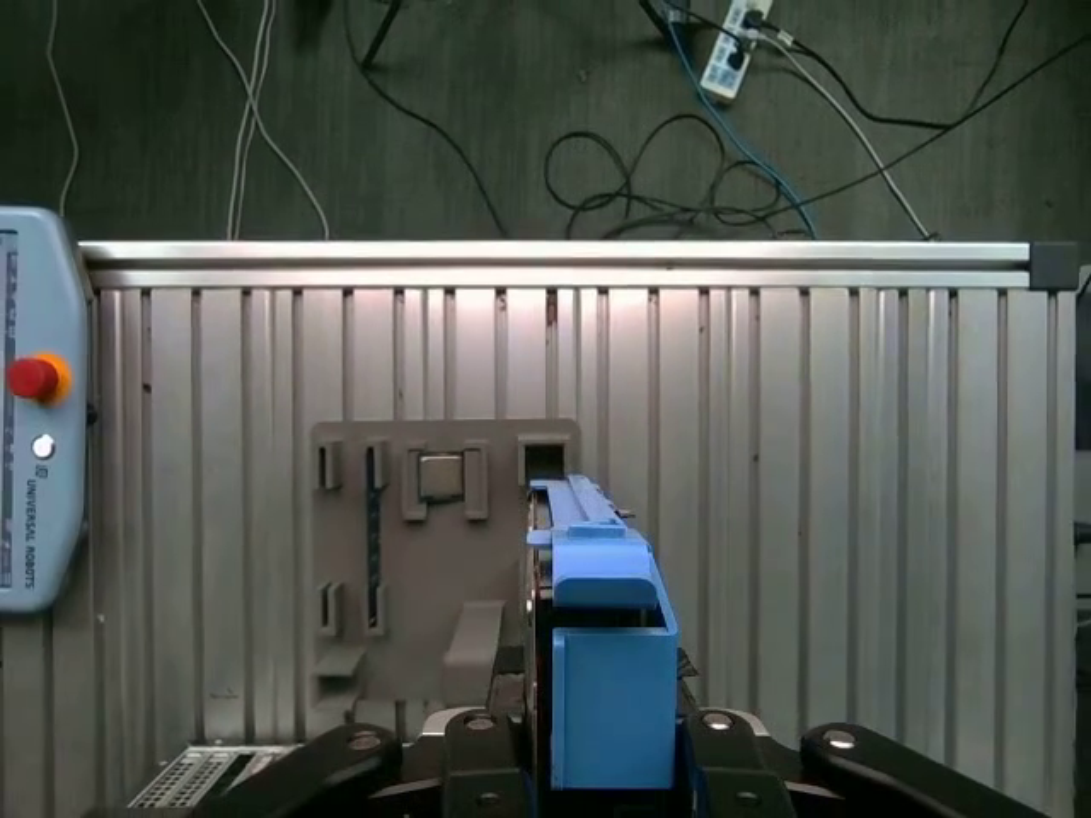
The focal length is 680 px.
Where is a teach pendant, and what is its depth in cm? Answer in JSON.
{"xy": [26, 426], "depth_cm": 48.9}
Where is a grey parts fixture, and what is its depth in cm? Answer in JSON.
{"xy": [433, 563], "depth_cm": 52.4}
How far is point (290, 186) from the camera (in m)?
1.369
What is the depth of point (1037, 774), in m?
0.536
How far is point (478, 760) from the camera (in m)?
0.099
